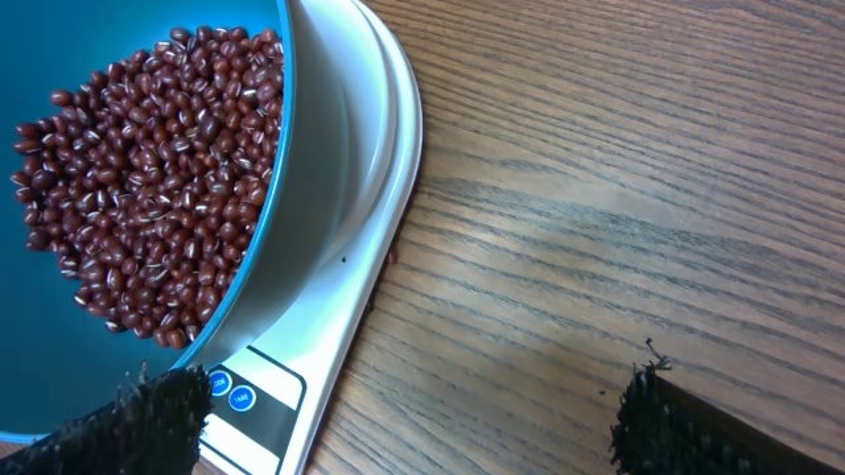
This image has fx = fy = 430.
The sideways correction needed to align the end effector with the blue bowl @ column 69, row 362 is 5 inches to the left.
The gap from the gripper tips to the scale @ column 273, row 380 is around 4 inches.
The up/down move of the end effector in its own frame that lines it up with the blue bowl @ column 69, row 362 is 1 inch down.
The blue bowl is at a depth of 6 inches.
